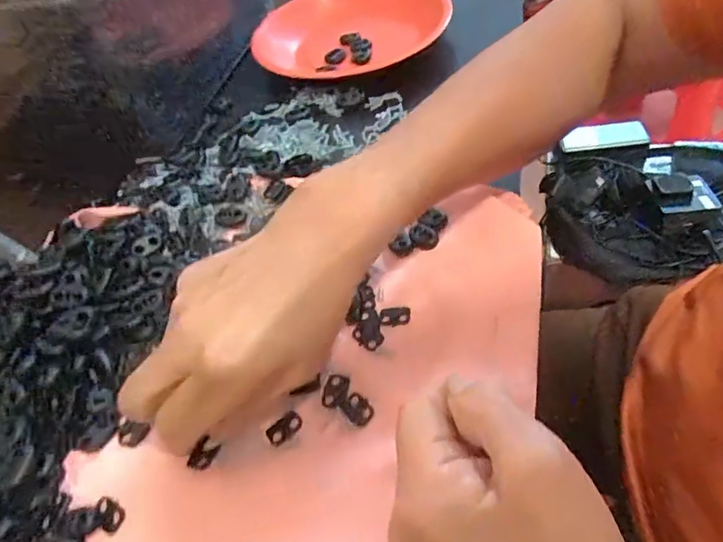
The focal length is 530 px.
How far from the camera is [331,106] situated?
0.461 meters

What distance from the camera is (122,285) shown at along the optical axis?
0.350 metres

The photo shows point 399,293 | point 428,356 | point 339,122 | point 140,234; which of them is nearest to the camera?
point 428,356

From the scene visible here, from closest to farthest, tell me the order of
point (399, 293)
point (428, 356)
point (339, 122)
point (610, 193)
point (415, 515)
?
point (415, 515)
point (428, 356)
point (399, 293)
point (339, 122)
point (610, 193)

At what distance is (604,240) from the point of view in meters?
0.638

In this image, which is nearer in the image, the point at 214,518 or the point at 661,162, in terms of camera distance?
the point at 214,518

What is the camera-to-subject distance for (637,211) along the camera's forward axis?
63.3 cm

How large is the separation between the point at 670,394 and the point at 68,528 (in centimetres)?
34.8

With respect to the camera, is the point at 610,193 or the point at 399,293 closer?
the point at 399,293

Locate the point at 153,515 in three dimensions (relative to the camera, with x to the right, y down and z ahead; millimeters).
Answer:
(-96, 116, 272)

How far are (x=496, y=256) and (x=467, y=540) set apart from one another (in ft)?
0.595

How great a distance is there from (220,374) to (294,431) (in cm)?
7.1

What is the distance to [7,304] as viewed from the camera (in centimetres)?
33.8

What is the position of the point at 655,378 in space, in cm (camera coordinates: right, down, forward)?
(20.8, 7.5, 35.0)

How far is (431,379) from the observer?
0.903ft

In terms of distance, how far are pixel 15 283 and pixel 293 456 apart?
20.2cm

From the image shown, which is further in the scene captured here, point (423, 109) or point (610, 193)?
point (610, 193)

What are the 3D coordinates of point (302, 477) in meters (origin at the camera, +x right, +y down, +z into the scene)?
(-0.027, 0.101, 0.269)

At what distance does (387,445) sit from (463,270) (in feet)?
0.376

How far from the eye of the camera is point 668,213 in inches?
24.23

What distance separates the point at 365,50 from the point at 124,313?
32.7 centimetres

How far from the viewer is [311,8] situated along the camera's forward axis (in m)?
0.543

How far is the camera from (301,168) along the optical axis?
1.315 feet
